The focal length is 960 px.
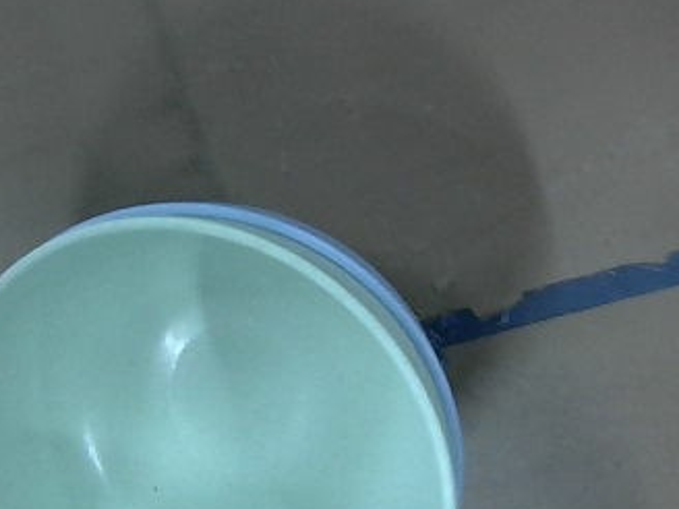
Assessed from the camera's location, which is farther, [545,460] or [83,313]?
[545,460]

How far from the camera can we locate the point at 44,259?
23.6 cm

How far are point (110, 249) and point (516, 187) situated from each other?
4.44 inches

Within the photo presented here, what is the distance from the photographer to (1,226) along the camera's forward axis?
30.1 centimetres

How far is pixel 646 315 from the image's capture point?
10.80 inches

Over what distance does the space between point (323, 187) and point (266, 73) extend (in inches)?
1.45

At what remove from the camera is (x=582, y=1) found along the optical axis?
0.254m

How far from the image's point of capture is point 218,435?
11.67 inches

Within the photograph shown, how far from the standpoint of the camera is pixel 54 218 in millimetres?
298

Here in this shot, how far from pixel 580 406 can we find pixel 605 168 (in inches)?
2.84

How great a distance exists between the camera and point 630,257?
271 millimetres

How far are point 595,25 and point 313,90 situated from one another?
0.081 metres

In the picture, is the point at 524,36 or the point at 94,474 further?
the point at 94,474

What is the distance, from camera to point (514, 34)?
10.22 inches

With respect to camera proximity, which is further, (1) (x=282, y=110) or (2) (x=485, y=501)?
(2) (x=485, y=501)

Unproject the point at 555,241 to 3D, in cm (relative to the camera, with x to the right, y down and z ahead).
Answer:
(6.2, -0.4, 27.3)

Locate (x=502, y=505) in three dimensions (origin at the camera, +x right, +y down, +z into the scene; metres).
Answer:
(0.050, 0.077, 0.298)

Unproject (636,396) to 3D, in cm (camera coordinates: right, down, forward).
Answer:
(8.7, 4.2, 28.1)

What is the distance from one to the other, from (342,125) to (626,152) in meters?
0.080

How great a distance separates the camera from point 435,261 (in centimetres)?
28.1

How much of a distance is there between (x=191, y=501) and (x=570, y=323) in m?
0.127
